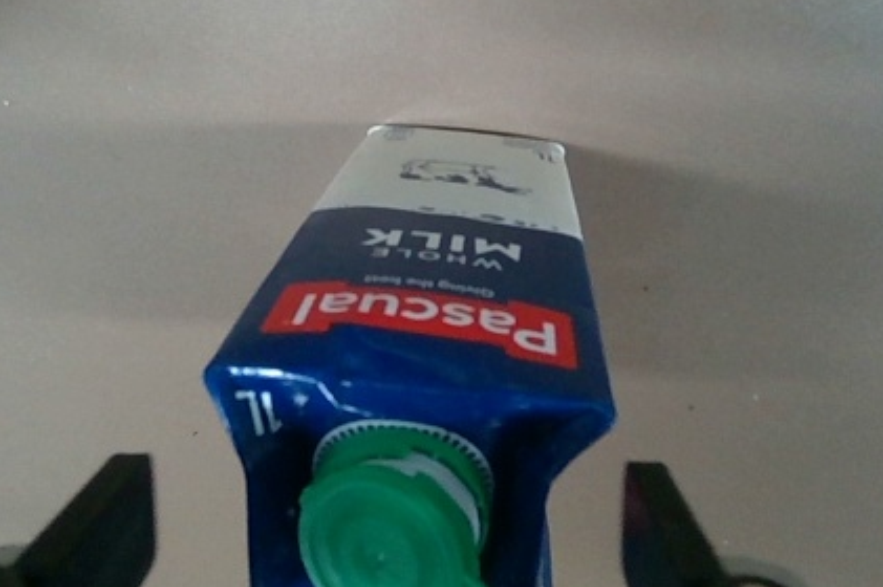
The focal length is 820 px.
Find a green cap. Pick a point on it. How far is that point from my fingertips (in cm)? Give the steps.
Where the fingertips would meet: pixel (389, 507), depth ≈ 16.4 cm
Green cap: pixel (395, 506), depth ≈ 11.7 cm
Forward = object depth - fingertip depth = 11.7 - 16.4 = -4.7 cm
Right of the fingertips ≈ 0.4 cm
Down from the fingertips ≈ -1.8 cm
Distance = √(forward² + right² + down²) = √((-4.7)² + 0.4² + (-1.8)²) = 5.0 cm
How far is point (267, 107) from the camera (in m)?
0.312
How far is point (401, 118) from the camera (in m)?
0.309
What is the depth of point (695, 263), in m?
0.318
